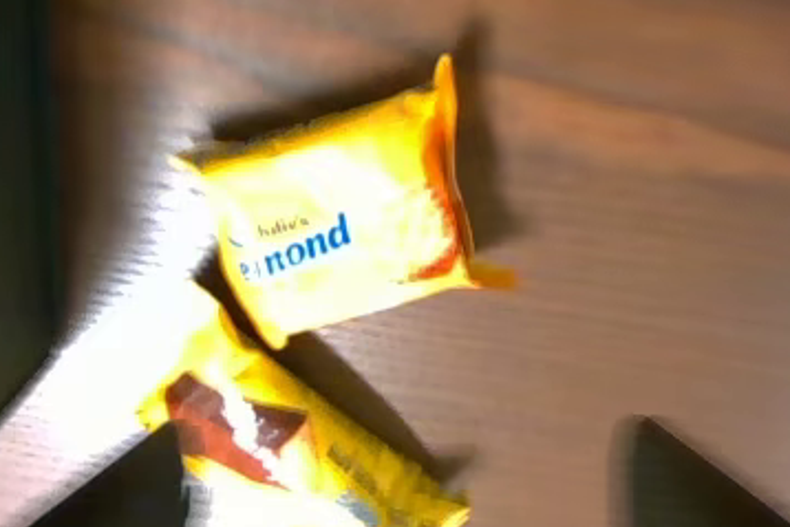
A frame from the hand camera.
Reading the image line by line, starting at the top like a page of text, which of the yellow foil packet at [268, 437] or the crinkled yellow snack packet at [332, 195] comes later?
the yellow foil packet
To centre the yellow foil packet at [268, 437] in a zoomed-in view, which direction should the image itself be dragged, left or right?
right
